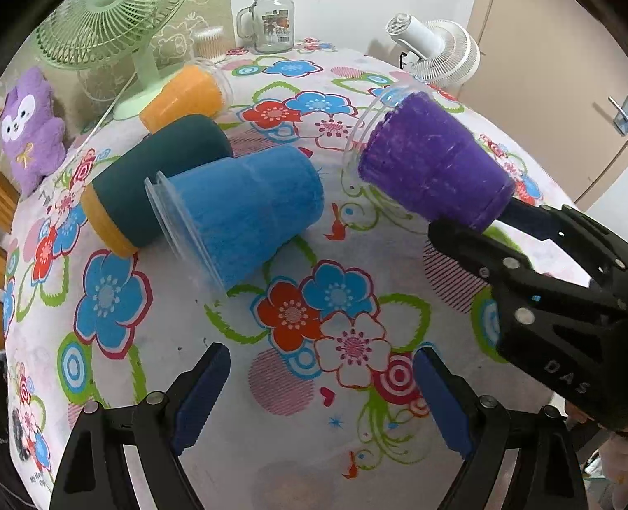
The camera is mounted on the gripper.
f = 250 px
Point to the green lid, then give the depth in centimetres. I don't see a green lid.
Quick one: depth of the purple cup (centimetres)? 10.5 centimetres
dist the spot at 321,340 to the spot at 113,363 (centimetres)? 14.2 centimetres
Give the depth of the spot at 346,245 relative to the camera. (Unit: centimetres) 16.1 centimetres
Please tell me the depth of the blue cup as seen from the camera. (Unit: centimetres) 10.4 centimetres
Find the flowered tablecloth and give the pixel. 350,343
